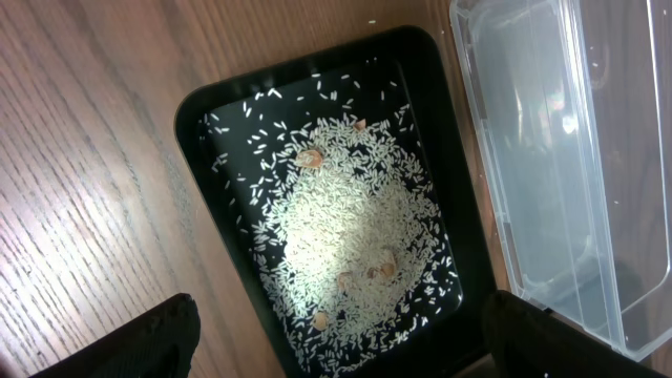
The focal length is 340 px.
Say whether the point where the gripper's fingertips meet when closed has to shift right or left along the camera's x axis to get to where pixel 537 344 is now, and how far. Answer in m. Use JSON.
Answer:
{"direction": "right", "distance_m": 0.043}

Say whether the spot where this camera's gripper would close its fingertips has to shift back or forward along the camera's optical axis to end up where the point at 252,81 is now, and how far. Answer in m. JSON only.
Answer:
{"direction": "forward", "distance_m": 0.133}

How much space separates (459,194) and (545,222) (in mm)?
132

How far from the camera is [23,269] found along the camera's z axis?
0.22 metres

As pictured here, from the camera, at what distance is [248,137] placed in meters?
0.25

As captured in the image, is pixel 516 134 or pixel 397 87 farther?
pixel 516 134

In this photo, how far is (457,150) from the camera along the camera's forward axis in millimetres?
272

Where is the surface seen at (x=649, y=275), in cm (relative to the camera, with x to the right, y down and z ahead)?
(39.9, 11.0, 43.4)

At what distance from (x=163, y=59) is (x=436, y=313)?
1.022 feet

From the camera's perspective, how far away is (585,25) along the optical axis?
0.34 metres

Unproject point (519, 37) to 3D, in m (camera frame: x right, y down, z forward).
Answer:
(0.164, -0.140, 0.309)

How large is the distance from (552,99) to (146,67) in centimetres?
35.3

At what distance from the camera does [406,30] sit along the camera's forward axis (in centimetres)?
24.0

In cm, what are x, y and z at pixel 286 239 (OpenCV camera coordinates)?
(-4.2, 3.9, 26.7)

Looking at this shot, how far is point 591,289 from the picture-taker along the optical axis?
1.193 ft

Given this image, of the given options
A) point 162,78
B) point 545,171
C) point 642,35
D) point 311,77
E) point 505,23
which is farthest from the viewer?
point 642,35

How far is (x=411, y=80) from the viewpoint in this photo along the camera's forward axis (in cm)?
27.8

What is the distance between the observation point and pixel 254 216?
257mm

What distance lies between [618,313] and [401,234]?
17.6cm

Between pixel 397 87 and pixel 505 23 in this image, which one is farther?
pixel 505 23

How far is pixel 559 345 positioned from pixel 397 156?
0.761ft

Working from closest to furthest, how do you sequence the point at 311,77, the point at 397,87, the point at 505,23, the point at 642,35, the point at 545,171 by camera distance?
1. the point at 311,77
2. the point at 397,87
3. the point at 505,23
4. the point at 545,171
5. the point at 642,35

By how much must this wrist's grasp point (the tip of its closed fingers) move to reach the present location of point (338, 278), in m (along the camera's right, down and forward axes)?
(0.000, 0.041, 0.191)

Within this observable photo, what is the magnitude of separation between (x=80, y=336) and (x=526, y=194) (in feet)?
1.29

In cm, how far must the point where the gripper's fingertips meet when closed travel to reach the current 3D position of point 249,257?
17.8

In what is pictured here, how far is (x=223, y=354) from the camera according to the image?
0.871ft
